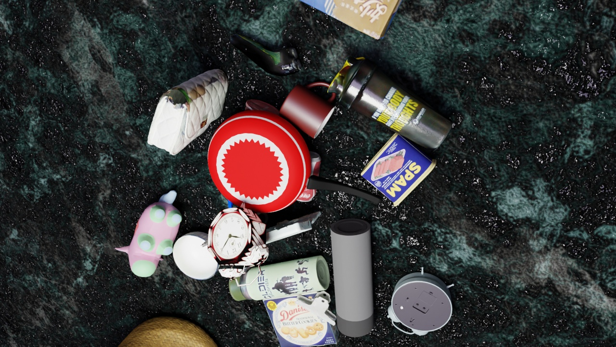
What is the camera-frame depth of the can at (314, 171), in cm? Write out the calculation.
Edge pixels: (317, 153), (304, 202)
Actual size parallel to the image plane: about 10.4 cm
Apparent size = sqrt((317 - 304)^2 + (202 - 153)^2) = 51 px
Focal length: about 440 px
Depth = focal length * actual size / apparent size = 440 * 10.4 / 51 = 89.7 cm
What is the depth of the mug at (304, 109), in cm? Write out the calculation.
Edge pixels: (327, 83), (295, 125)
Actual size parallel to the image plane: about 10.2 cm
Apparent size = sqrt((327 - 295)^2 + (125 - 83)^2) = 53 px
Depth = focal length * actual size / apparent size = 440 * 10.2 / 53 = 84.7 cm
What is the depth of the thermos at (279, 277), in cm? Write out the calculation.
Edge pixels: (229, 289), (329, 272)
Actual size parallel to the image plane: about 23.2 cm
Apparent size = sqrt((329 - 229)^2 + (289 - 272)^2) = 101 px
Depth = focal length * actual size / apparent size = 440 * 23.2 / 101 = 101.1 cm
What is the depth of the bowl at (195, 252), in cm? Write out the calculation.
Edge pixels: (187, 233), (204, 280)
Actual size parallel to the image plane: about 11.8 cm
Apparent size = sqrt((204 - 187)^2 + (280 - 233)^2) = 50 px
Depth = focal length * actual size / apparent size = 440 * 11.8 / 50 = 103.8 cm
